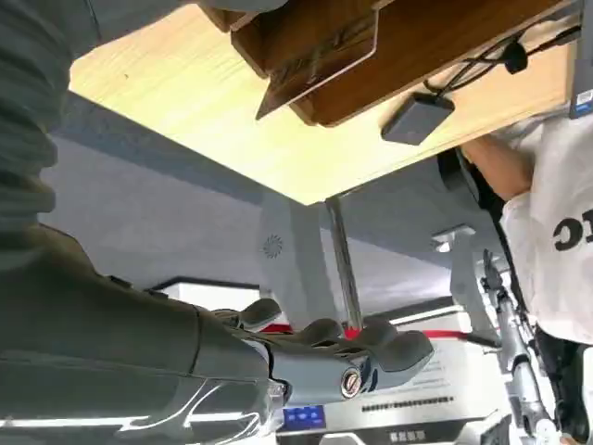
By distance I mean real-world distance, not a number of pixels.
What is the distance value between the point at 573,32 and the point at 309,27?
291 mm

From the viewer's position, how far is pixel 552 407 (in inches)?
65.61

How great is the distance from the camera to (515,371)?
1.655m

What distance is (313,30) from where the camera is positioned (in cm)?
17.6

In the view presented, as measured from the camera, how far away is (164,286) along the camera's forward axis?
3585 millimetres

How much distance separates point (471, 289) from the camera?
3.326m

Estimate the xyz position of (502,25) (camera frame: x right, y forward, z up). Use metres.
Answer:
(0.082, 0.153, 0.079)

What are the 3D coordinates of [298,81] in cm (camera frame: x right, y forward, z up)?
(0.1, 16.2, 5.7)

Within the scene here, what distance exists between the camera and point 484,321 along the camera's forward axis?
3.229 meters

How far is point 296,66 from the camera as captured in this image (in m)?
0.172

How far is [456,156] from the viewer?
2.957ft

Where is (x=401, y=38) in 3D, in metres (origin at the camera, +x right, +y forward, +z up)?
(0.048, 0.181, 0.085)

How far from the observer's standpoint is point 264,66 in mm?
188
